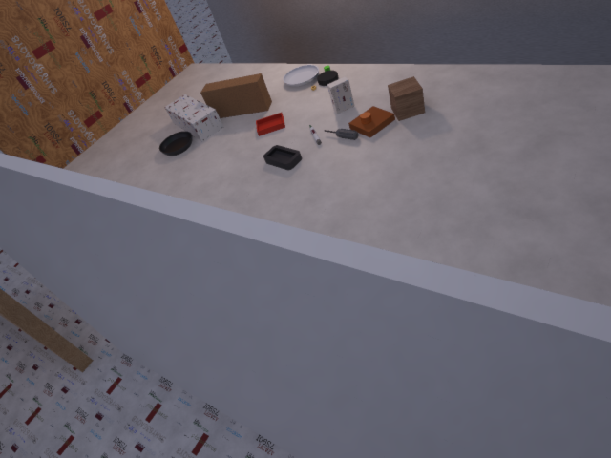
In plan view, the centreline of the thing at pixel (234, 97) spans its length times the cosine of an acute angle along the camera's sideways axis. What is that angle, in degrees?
11°
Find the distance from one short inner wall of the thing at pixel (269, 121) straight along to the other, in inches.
2.5 inches
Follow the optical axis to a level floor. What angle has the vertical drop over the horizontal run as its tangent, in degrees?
43°
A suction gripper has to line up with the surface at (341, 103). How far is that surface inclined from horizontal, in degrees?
90°
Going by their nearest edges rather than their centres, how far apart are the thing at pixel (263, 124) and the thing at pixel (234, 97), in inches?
2.1 inches
